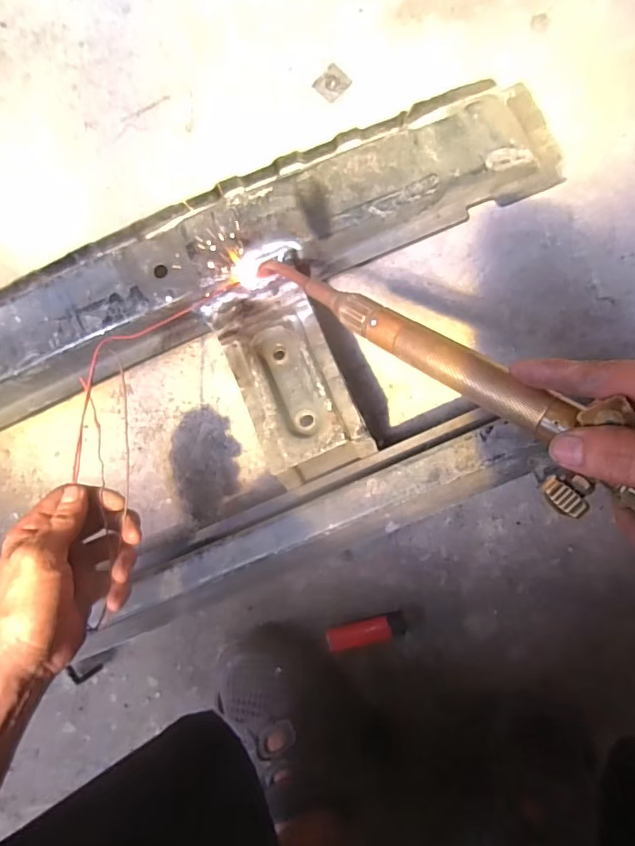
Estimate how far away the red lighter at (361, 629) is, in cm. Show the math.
Edges: (326, 641), (405, 622)
Actual span ~ 8.4 cm
Span in pixels = sqrt((405 - 326)**2 + (641 - 622)**2) = 81 px
Focal length ~ 500 px
Depth = focal length * actual span / span in pixels = 500 * 8.4 / 81 = 51.9 cm
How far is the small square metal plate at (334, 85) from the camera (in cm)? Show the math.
Edges: (343, 71), (320, 95)
Actual span ~ 3.7 cm
Span in pixels = sqrt((343 - 320)**2 + (95 - 71)**2) = 33 px
Depth = focal length * actual span / span in pixels = 500 * 3.7 / 33 = 56.1 cm
